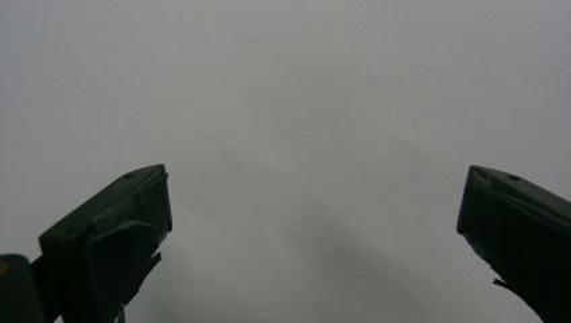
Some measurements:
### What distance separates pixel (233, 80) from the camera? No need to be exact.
19 centimetres

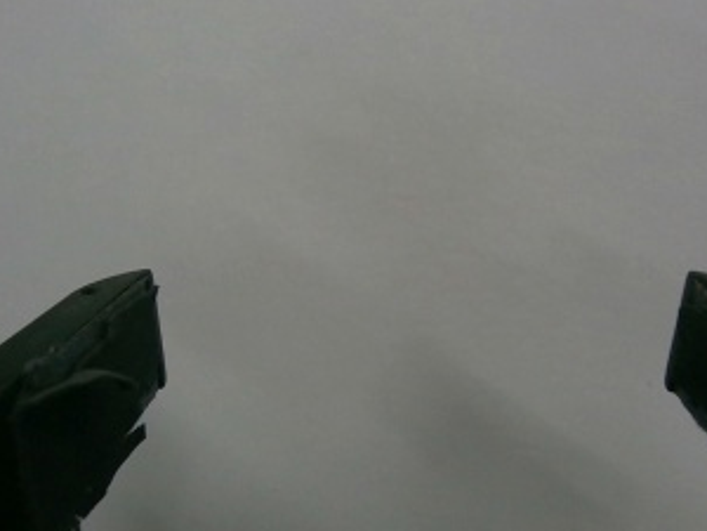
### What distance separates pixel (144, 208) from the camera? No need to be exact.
18 centimetres

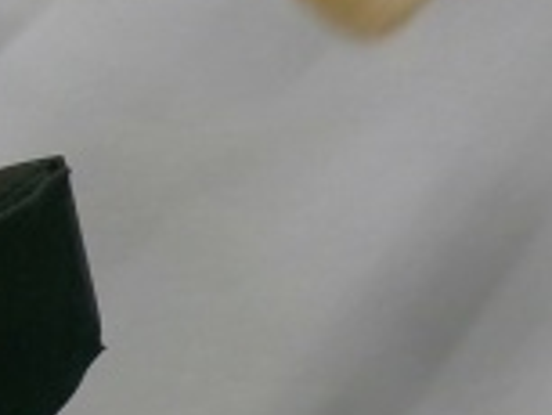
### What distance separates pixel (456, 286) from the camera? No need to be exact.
17 centimetres

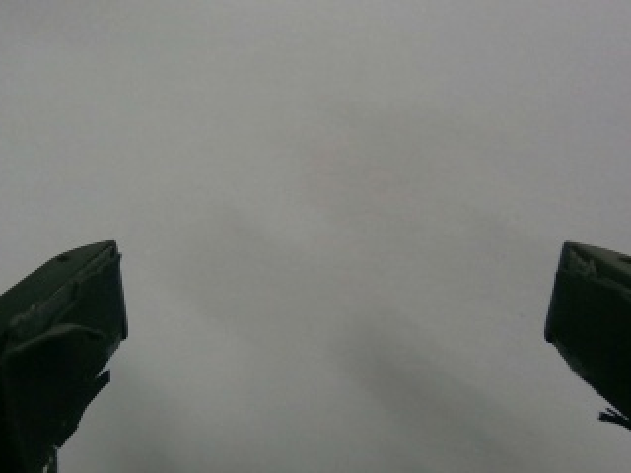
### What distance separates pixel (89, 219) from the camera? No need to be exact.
19 centimetres

